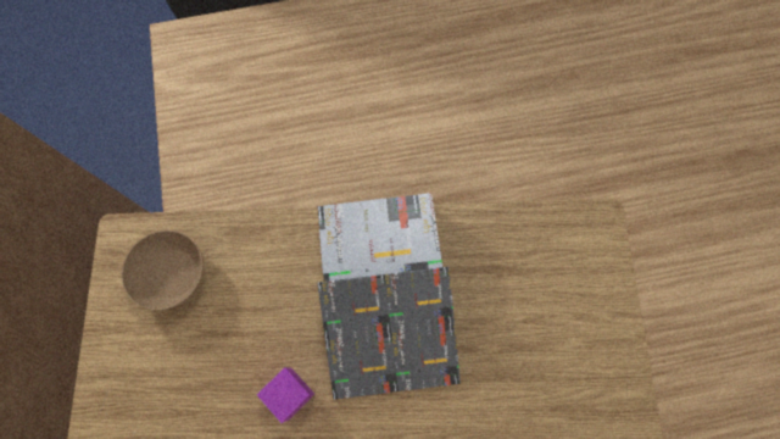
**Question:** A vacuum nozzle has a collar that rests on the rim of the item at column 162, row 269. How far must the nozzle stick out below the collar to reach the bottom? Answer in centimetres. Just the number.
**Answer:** 2.4

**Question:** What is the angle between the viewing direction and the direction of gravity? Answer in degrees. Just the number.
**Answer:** 17

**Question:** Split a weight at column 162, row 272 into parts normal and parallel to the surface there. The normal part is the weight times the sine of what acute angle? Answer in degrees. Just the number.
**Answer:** 90

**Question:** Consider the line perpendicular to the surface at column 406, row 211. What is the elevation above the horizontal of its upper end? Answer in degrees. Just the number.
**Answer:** 90

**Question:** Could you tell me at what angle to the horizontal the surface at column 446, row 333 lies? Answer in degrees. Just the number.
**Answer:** 25

